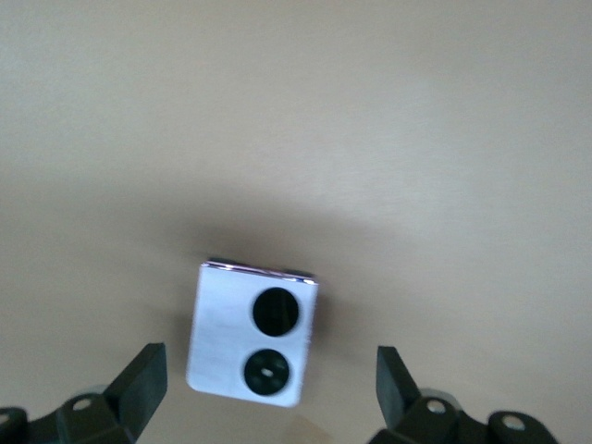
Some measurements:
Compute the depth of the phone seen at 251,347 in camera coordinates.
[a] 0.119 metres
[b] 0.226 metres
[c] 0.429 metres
b
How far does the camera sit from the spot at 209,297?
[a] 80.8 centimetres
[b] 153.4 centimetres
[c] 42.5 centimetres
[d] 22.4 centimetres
d
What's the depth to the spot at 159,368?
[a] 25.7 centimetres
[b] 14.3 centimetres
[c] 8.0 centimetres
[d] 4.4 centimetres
b
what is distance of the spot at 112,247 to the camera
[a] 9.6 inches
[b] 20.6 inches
a
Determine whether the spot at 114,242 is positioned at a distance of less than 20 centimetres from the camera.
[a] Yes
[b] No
b
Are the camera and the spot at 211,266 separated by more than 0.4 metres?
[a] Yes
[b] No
b
